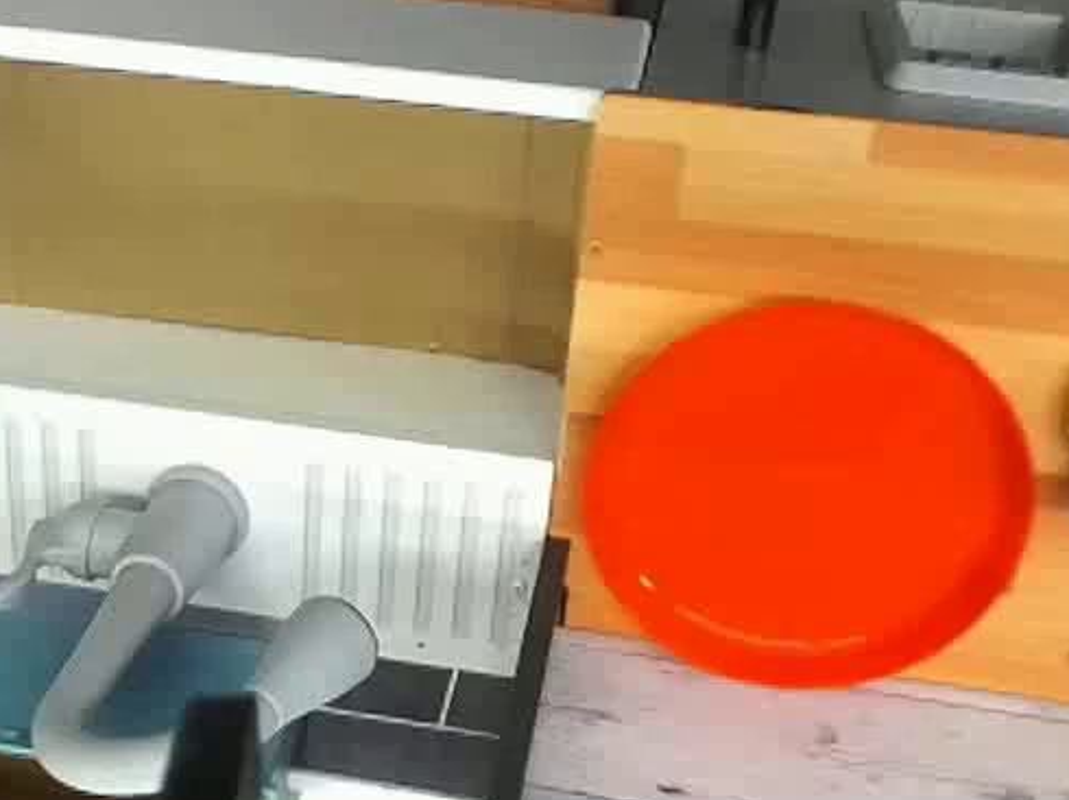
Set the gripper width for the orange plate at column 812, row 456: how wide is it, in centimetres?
18.5 centimetres
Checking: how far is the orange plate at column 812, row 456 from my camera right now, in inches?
26.9 inches
